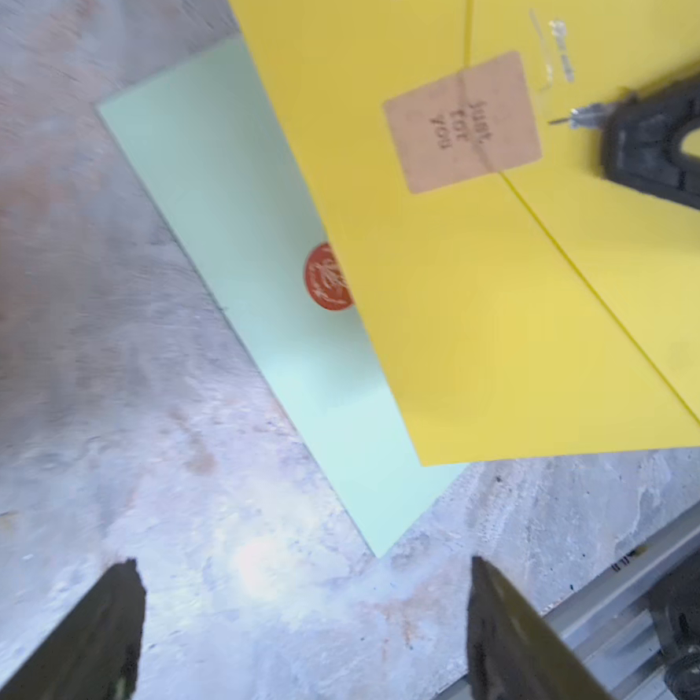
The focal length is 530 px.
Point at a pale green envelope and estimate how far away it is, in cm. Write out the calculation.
Pixel: (193, 123)
Opposite edges: (168, 70), (405, 529)
Size in the image = √((405 - 168)² + (529 - 70)²) = 517 px
Physical size ≈ 21.7 cm
Distance from the camera = focal length · physical size / size in the image = 530 · 21.7 / 517 = 22.2 cm
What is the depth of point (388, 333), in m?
0.177
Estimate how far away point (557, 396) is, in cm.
17.1
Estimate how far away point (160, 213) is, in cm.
21.6
